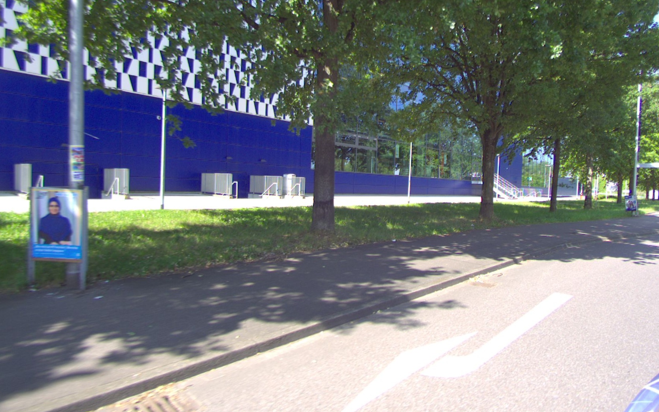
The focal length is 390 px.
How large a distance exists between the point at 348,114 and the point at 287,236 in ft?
10.3

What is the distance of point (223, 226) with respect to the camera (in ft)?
37.2

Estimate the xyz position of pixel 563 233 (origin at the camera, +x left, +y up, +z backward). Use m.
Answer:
(-8.11, -0.92, -13.37)

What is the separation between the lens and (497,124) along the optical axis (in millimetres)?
16230

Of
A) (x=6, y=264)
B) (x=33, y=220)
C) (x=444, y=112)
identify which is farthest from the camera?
(x=444, y=112)

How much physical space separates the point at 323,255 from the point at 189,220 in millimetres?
5633

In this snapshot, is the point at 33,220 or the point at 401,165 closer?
the point at 33,220

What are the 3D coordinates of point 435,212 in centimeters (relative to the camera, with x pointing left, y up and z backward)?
(-541, -32, -1982)

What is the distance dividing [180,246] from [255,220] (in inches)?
183

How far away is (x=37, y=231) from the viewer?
16.7 ft

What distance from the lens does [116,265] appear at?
6.16m

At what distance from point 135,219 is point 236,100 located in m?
5.59

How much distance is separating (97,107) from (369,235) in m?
15.3

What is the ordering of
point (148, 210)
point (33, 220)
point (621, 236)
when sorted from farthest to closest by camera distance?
point (621, 236), point (148, 210), point (33, 220)

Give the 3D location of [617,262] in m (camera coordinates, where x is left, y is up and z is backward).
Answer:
(-6.40, -1.21, -8.57)

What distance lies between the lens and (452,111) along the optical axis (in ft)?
60.4

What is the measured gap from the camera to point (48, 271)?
5.81 metres

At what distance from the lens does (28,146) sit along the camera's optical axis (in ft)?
54.9

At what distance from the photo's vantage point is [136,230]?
9549 mm

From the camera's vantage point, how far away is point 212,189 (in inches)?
837

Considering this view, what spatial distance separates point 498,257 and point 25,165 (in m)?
16.3

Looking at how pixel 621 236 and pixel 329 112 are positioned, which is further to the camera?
pixel 621 236

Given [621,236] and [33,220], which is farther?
[621,236]
